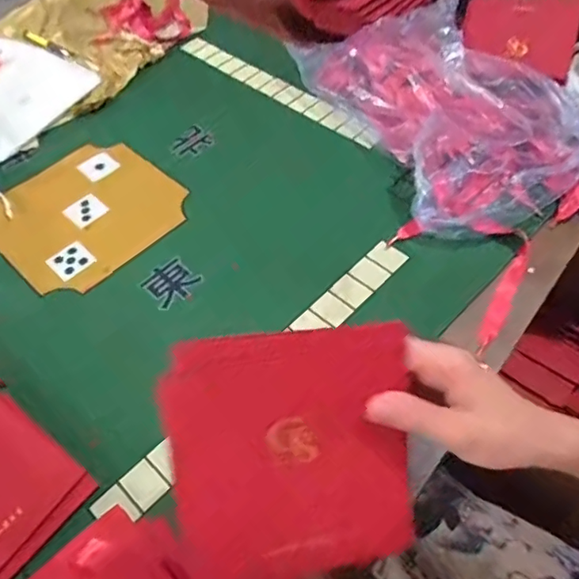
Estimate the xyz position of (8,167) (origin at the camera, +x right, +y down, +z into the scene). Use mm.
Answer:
(-375, -162, 726)

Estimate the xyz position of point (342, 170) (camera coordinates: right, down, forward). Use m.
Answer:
(0.069, -0.152, 0.679)

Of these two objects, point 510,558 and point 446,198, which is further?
point 446,198

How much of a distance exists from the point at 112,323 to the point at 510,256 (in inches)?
17.52

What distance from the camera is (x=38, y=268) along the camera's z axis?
0.622 m

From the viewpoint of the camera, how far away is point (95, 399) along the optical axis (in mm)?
529

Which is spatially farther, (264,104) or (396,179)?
(264,104)

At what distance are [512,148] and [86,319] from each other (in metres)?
0.502

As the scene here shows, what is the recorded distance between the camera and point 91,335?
0.574 m

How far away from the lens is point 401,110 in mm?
714

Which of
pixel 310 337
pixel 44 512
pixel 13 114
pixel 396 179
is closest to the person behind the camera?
pixel 310 337

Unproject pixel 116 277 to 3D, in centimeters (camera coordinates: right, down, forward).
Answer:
(-19.5, -1.3, 60.7)

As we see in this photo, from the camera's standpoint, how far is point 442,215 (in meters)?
0.581

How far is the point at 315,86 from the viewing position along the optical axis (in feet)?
2.458

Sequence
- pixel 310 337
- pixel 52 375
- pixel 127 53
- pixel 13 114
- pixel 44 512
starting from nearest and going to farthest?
pixel 310 337 → pixel 44 512 → pixel 52 375 → pixel 13 114 → pixel 127 53

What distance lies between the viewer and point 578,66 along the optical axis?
0.709 m

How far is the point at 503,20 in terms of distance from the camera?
732 mm

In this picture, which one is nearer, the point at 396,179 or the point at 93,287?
the point at 93,287

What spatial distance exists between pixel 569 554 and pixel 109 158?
739 millimetres

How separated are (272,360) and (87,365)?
32.3 centimetres

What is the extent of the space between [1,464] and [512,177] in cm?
58.1

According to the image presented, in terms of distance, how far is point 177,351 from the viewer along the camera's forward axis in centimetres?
29.6

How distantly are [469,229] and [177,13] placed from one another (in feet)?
2.235
